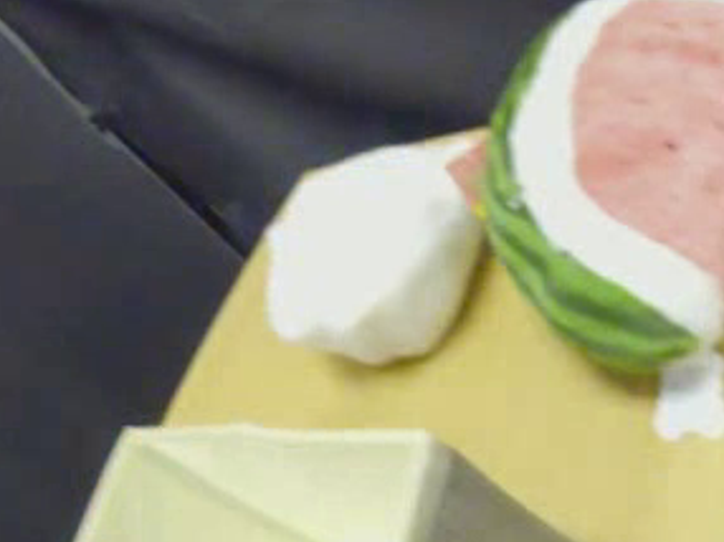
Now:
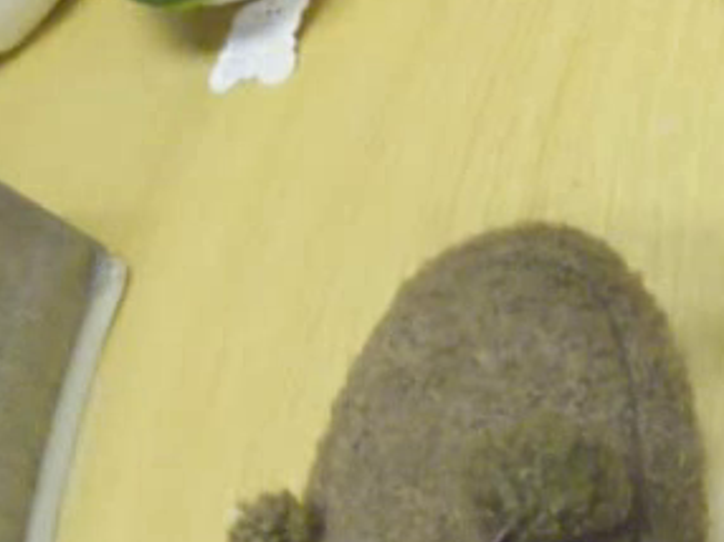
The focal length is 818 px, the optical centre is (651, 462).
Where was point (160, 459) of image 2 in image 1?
out of view
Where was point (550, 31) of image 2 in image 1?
out of view
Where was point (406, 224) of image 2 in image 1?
out of view
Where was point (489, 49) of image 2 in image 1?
out of view
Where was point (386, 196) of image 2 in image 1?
out of view
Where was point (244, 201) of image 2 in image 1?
out of view
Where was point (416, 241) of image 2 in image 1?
out of view
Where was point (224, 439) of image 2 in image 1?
out of view
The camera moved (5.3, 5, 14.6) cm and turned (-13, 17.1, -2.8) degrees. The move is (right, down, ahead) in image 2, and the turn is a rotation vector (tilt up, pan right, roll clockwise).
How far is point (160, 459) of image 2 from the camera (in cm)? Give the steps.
In image 1: out of view, so can't triangulate
Depth ≈ 20.6 cm
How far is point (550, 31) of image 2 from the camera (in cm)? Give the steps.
In image 1: out of view, so can't triangulate
Depth ≈ 24.7 cm
